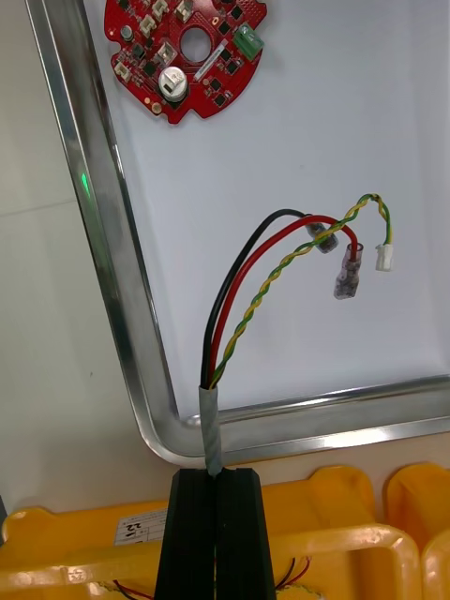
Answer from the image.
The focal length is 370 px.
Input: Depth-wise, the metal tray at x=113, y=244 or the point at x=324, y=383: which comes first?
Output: The metal tray at x=113, y=244
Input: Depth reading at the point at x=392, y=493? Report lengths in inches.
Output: 10.8 inches
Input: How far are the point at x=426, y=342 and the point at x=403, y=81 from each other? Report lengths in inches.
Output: 6.6 inches
